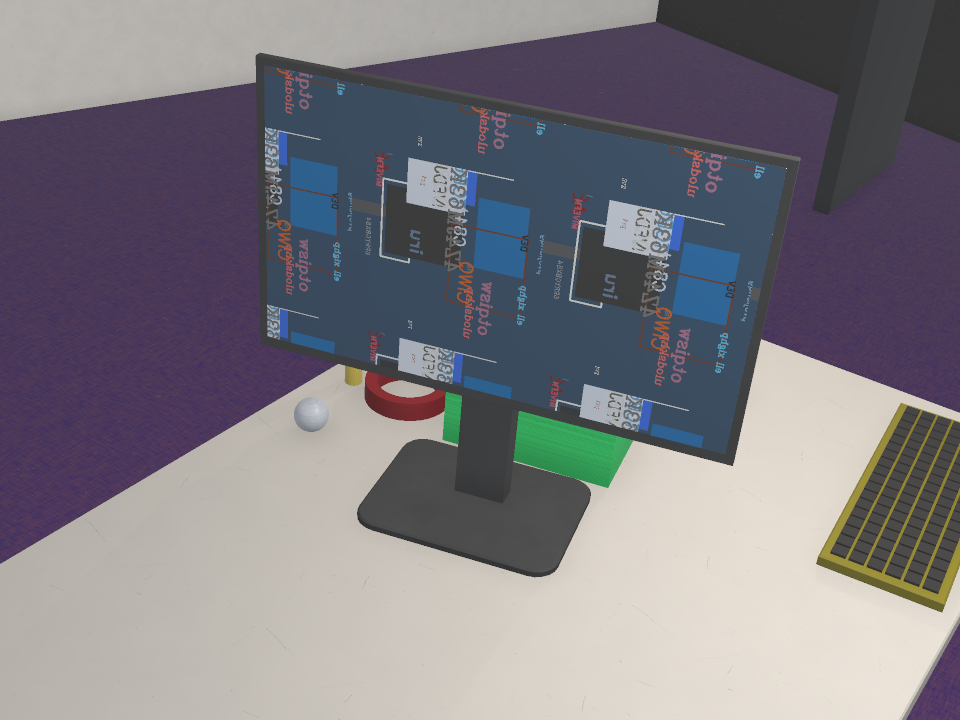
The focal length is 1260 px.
<question>Can you tell if the ball at (311, 414) is more than 3 meters away from the camera?</question>
<answer>no</answer>
<question>Tell me if point (465, 280) is nearer to the camera than 2 meters.</question>
<answer>yes</answer>
<question>From the camera's point of view, is the keyboard at (904, 512) more than 0.8 meters away?</question>
<answer>yes</answer>
<question>How far is point (423, 156) from where the picture was taken (meters)?</question>
<answer>Around 1.17 meters.</answer>
<question>From where the camera stands, is the monitor at (512, 284) or point (368, 374) closer?</question>
<answer>The monitor at (512, 284), it seems.</answer>
<question>How far do you reckon the keyboard at (904, 512) is from the ball at (311, 414) (meters)?</question>
<answer>roughly 0.66 meters</answer>
<question>Please report the distance between the lens and point (784, 291). Answer in meters.</question>
<answer>Estimated at 3.63 meters.</answer>
